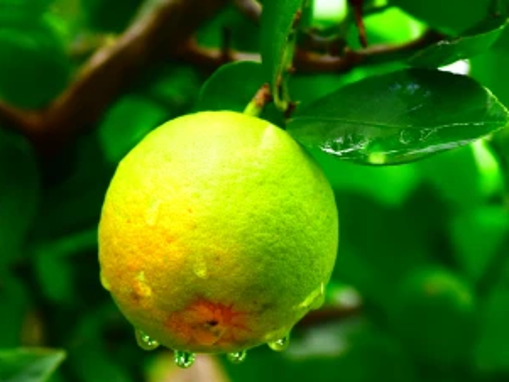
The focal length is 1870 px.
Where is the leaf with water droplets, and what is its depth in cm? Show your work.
Location: (399, 117)
Endpoints: (288, 129), (506, 109)
Size in pixels = sqrt((506 - 288)^2 + (129 - 109)^2) = 219 px
Physical size: about 4.8 cm
Distance from the camera = focal length * physical size / size in pixels = 1870 * 4.8 / 219 = 41.0 cm
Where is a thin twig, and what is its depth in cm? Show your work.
Location: (313, 56)
Endpoints: (185, 60), (438, 39)
Size in pixels = sqrt((438 - 185)^2 + (60 - 39)^2) = 254 px
Physical size: about 6.4 cm
Distance from the camera = focal length * physical size / size in pixels = 1870 * 6.4 / 254 = 47.1 cm
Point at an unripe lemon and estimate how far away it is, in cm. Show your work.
Location: (217, 234)
Endpoints: (151, 345), (278, 129)
Size in pixels = sqrt((278 - 151)^2 + (345 - 129)^2) = 251 px
Physical size: about 5.5 cm
Distance from the camera = focal length * physical size / size in pixels = 1870 * 5.5 / 251 = 41.0 cm
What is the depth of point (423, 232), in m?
0.677
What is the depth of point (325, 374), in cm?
67.7
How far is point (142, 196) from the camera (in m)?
0.410
